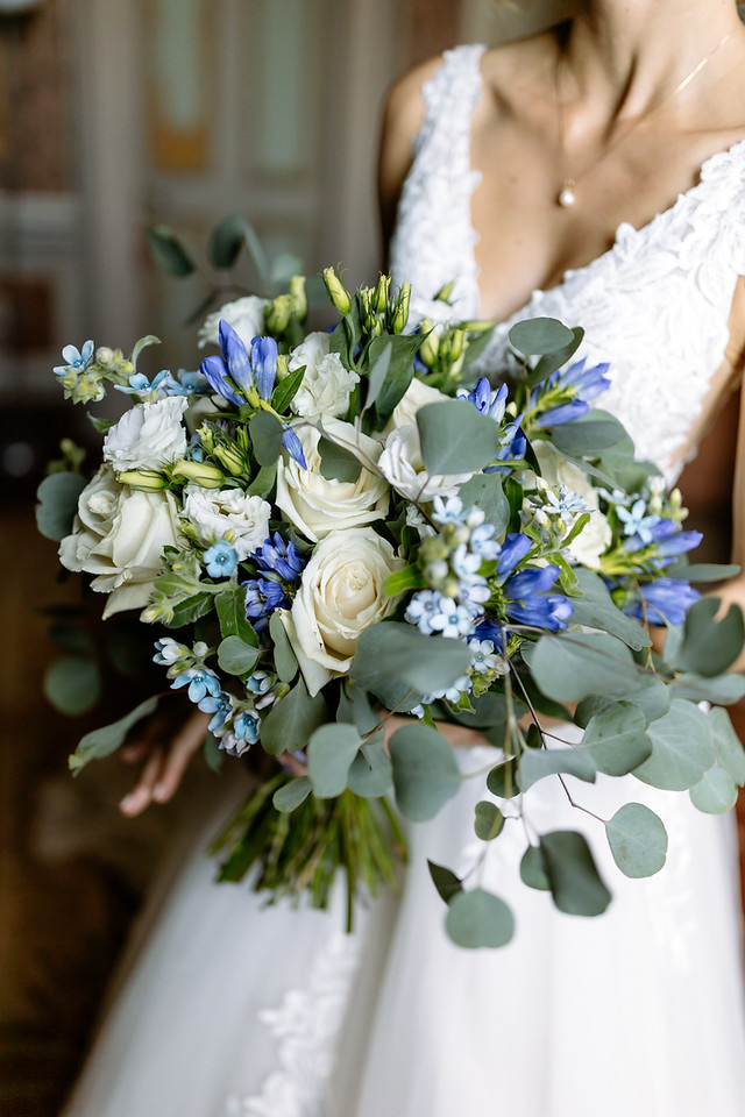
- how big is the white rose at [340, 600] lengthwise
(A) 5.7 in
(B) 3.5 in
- B
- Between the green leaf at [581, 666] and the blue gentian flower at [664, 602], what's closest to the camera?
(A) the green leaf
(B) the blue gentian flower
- A
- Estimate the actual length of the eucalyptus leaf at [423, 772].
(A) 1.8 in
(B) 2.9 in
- A
